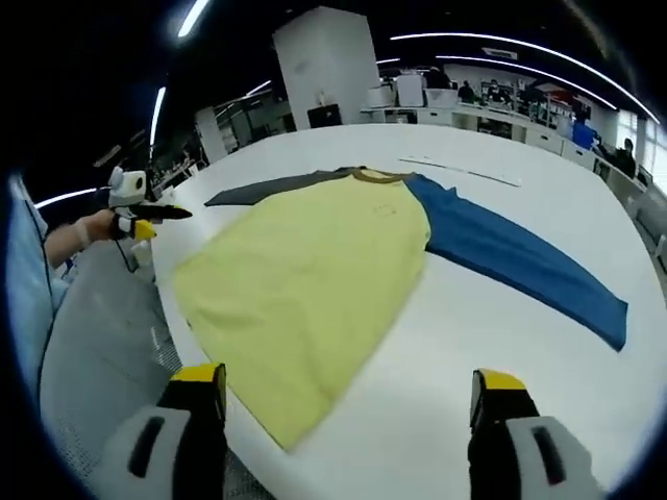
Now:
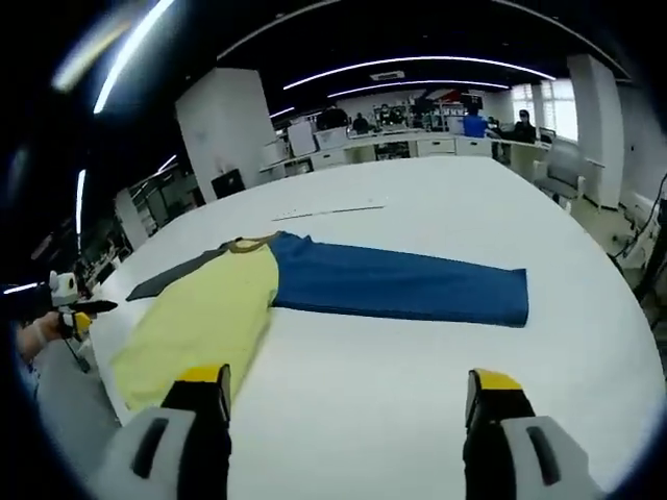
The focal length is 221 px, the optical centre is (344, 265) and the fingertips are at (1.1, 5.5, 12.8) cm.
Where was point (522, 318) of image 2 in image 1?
[620, 344]
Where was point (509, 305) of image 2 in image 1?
[615, 328]
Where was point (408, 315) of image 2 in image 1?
[554, 304]
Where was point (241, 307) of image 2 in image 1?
[380, 240]
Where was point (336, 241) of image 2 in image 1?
[482, 204]
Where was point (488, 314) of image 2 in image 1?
[601, 329]
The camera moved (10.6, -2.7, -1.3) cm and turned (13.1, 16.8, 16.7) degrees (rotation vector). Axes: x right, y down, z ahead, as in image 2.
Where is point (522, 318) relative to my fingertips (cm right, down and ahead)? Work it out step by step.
In image 1: (620, 344)
Lens distortion: too large to triangulate
Depth ≈ 15.1 cm
Right of the camera ≈ 16.5 cm
Down from the camera ≈ 4.9 cm
Offset = (right, down, depth) - fingertips = (16.5, 4.9, 15.1) - (1.1, 5.5, 12.8) = (15.4, -0.6, 2.3) cm
Is that point where the fingertips would close? no
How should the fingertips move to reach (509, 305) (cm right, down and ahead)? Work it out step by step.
In image 1: (615, 328)
Lens distortion: too large to triangulate
Depth ≈ 16.7 cm
Right of the camera ≈ 15.9 cm
Down from the camera ≈ 3.8 cm
Offset = (right, down, depth) - fingertips = (15.9, 3.8, 16.7) - (1.1, 5.5, 12.8) = (14.8, -1.7, 3.9) cm
Is that point where the fingertips would close? no
